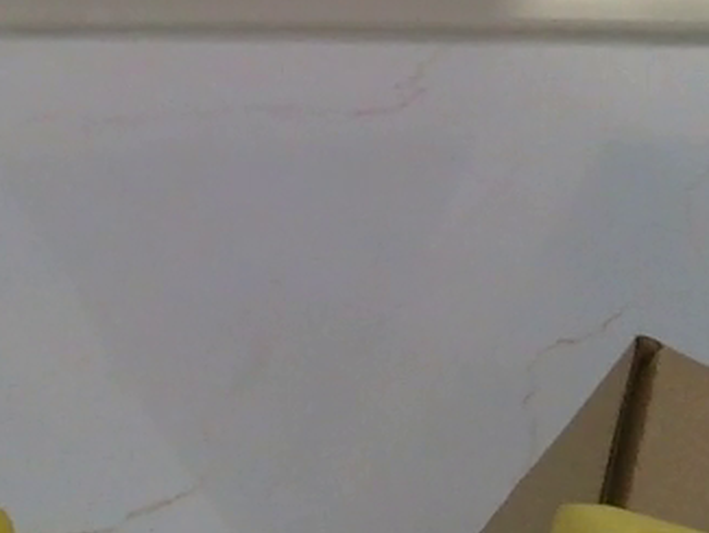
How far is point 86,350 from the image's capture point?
0.346 m

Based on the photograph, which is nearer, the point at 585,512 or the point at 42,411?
the point at 585,512

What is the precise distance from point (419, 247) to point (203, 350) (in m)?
0.126

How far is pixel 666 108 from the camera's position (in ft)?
1.836

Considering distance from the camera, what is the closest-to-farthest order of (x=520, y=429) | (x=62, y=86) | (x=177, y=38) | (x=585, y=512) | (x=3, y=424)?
1. (x=585, y=512)
2. (x=3, y=424)
3. (x=520, y=429)
4. (x=62, y=86)
5. (x=177, y=38)

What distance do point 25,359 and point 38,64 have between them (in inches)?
7.62

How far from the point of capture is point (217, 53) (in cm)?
49.4

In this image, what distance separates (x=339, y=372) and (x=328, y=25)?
0.276m

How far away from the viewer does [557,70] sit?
0.561 m

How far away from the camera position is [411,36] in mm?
558

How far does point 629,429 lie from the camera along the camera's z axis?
182 mm

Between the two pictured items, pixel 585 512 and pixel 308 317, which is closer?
pixel 585 512

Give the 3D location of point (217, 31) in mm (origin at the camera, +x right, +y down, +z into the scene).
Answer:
(-88, -149, 535)

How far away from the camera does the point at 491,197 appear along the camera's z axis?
465 mm

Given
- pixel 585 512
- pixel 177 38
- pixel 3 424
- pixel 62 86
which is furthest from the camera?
pixel 177 38

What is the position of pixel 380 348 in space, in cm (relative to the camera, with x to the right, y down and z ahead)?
(1.1, 3.6, 38.2)

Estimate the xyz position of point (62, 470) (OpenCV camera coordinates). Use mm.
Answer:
(-108, 75, 311)

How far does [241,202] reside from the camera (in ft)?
1.382

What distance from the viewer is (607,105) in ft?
1.794

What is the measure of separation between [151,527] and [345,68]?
11.91 inches

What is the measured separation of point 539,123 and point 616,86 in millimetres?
80

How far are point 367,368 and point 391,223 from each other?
0.090 meters

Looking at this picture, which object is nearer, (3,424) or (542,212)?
(3,424)
